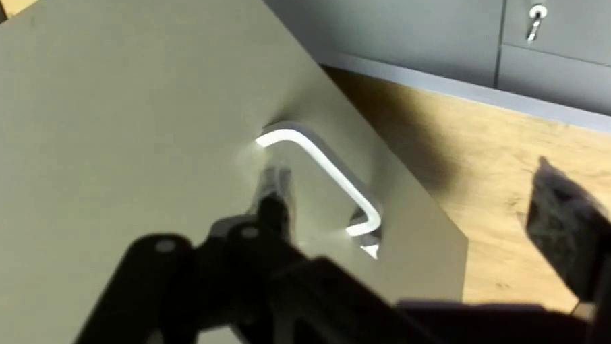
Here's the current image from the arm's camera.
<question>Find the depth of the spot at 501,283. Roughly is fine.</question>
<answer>The depth is 68 centimeters.</answer>
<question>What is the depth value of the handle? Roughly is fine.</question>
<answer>The camera is 30 centimeters from the handle.</answer>
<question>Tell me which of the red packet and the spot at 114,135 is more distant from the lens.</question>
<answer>I don't see any red packet in this image.</answer>
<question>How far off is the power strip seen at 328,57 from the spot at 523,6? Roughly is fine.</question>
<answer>No power strip in view, so I can't say.</answer>
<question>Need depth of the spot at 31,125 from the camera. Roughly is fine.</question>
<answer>The spot at 31,125 sits about 21 centimeters away.</answer>
